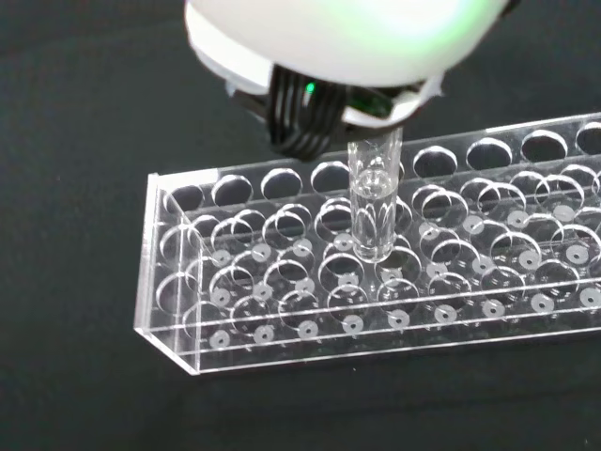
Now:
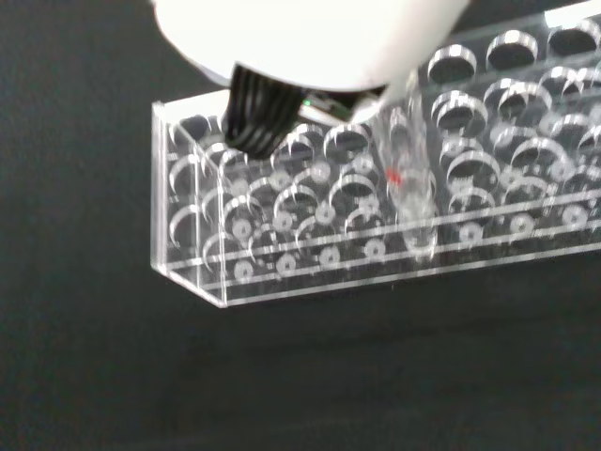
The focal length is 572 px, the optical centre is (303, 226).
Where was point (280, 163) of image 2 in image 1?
[266, 237]
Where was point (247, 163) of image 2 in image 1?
[233, 235]
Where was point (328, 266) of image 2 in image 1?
[306, 339]
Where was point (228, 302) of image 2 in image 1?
[201, 370]
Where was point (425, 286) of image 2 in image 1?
[397, 363]
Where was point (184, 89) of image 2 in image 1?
[172, 161]
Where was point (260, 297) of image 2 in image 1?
[233, 367]
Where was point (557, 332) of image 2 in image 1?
[521, 414]
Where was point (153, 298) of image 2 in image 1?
[124, 363]
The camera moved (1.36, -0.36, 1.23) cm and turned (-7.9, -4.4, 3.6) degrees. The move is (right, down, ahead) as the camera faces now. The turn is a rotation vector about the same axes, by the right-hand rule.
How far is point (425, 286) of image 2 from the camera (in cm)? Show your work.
Same point in image 1: (397, 363)
Lens distortion: small
With the camera's turn undone = (397, 363) rotated by (7.9, 4.4, -3.6) degrees = (446, 276)
Parallax in x = 446 − 425 = 21 px
Pixels from centre = 446 − 303 = 143 px
Depth = (focal length × move right − pixels from centre × move ahead) / parallax = (572 × 1.36 − 143 × 1.23) / 21 = (777.92 − 175.89) / 21 = 602.03 / 21 = 28.7 cm
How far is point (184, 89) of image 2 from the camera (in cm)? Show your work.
Same point in image 1: (172, 161)
Lens distortion: small
With the camera's turn undone = (172, 161) rotated by (7.9, 4.4, -3.6) degrees = (209, 88)
Parallax in x = 209 − 184 = 25 px
Pixels from centre = 209 − 303 = -94 px
Depth = (focal length × move right − pixels from centre × move ahead) / parallax = (572 × 1.36 − (-94) × 1.23) / 25 = (777.92 − (-115.62)) / 25 = 893.54 / 25 = 35.7 cm
